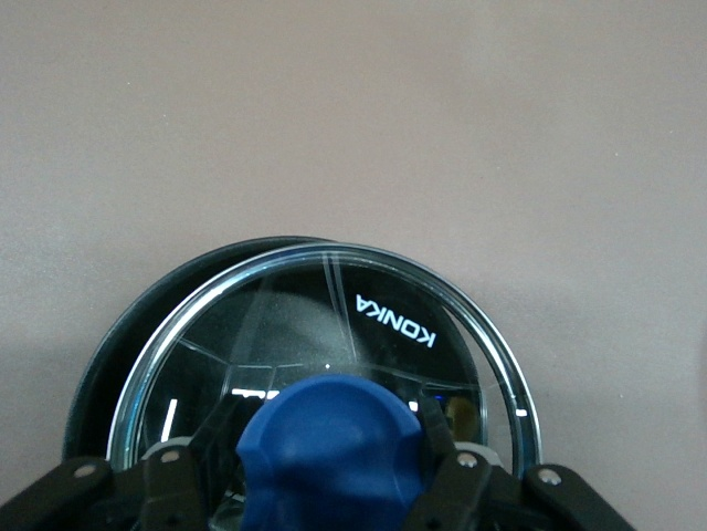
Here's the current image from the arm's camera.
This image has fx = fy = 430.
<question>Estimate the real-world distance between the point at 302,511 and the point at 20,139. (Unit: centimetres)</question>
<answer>I get 26 centimetres.</answer>
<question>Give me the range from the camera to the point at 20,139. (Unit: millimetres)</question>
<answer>The depth is 242 millimetres.</answer>
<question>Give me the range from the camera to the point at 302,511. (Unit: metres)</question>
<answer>It's 0.13 metres away.</answer>
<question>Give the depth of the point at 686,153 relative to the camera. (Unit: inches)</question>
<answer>It's 14 inches away.</answer>
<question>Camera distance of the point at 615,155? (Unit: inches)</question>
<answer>The point at 615,155 sits about 14 inches away.</answer>
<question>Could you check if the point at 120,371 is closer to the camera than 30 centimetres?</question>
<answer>Yes.</answer>
